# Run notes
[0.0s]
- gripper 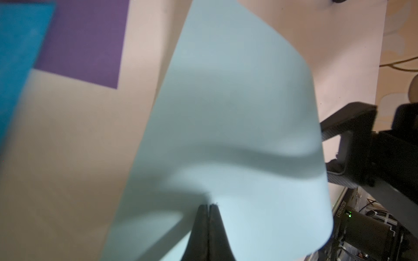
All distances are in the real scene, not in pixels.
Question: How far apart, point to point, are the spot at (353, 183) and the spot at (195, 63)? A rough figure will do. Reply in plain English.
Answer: Approximately 184mm.

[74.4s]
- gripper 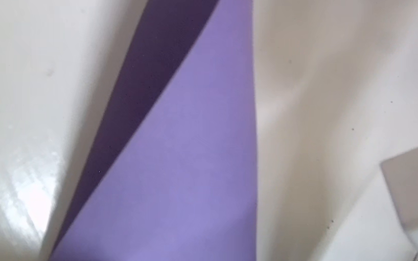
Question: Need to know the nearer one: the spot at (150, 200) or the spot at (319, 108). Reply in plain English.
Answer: Closer: the spot at (150, 200)

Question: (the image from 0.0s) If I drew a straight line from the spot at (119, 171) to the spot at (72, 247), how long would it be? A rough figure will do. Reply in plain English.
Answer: roughly 34mm

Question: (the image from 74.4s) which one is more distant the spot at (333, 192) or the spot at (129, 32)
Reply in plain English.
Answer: the spot at (333, 192)

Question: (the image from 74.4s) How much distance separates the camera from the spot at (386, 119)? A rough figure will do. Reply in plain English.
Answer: Somewhere near 284mm.

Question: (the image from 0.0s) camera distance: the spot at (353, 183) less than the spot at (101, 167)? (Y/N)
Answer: N

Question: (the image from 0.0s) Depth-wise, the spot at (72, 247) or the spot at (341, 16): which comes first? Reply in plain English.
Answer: The spot at (72, 247) is in front.

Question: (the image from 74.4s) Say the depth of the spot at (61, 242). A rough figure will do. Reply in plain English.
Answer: Depth: 83mm.

